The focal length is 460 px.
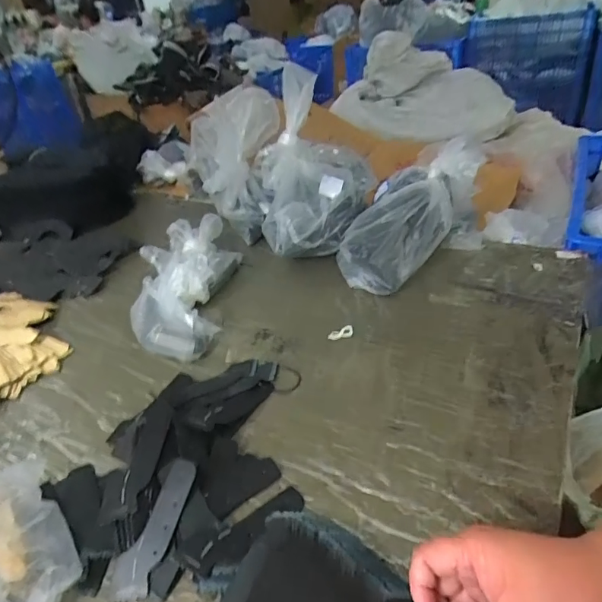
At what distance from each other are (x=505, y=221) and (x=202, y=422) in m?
0.569

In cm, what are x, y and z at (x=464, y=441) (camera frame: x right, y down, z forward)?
(16.5, 14.3, 46.5)

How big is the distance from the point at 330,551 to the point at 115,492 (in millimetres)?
236

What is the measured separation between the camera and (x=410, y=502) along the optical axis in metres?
0.422

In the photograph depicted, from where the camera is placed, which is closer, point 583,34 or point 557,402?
point 557,402

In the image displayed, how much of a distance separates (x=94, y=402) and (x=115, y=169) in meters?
0.860

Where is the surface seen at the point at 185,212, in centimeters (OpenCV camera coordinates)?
(-24.6, -18.8, 97.4)

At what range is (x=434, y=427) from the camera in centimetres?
48.5

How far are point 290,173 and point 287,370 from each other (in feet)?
1.066

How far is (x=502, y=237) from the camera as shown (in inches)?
29.33

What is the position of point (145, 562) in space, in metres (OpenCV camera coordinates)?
(-0.134, 0.225, 0.395)

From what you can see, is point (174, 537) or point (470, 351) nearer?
point (174, 537)

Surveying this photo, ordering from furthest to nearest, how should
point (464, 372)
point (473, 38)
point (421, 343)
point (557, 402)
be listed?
1. point (473, 38)
2. point (421, 343)
3. point (464, 372)
4. point (557, 402)

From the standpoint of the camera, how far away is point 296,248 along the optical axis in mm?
736

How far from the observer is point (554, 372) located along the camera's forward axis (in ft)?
1.689

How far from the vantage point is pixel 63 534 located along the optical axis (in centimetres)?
40.7

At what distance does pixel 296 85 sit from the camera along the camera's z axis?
697mm

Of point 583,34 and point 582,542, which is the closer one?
point 582,542

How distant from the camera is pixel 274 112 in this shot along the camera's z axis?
814 millimetres

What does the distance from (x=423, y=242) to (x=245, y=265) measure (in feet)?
0.983

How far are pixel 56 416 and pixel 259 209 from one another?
465 millimetres

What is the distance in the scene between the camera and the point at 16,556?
38.5cm

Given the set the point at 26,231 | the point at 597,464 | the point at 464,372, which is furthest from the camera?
the point at 26,231
